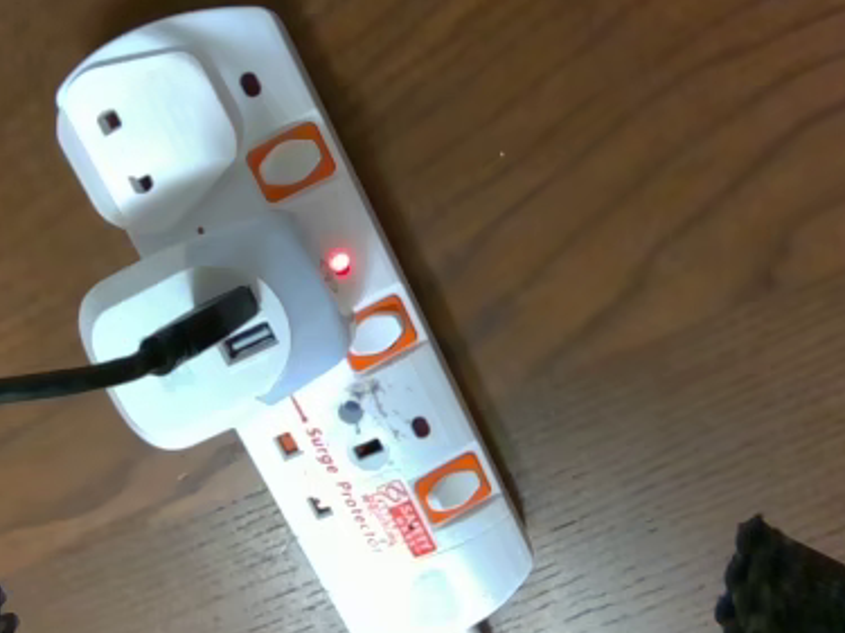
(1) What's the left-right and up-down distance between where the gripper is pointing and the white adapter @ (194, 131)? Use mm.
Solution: left: 38; up: 41
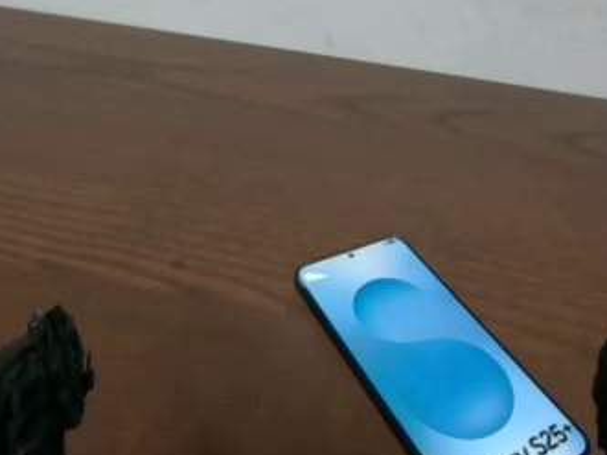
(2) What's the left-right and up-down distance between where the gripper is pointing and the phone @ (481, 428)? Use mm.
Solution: right: 62; down: 154
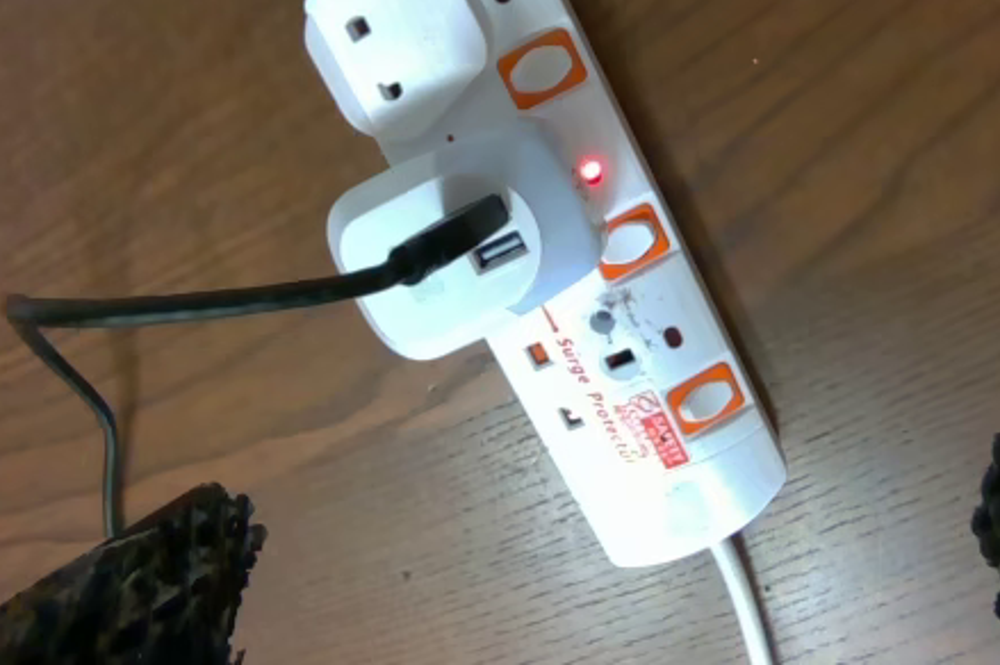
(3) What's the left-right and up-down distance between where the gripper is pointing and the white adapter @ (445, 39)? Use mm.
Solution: left: 38; up: 41
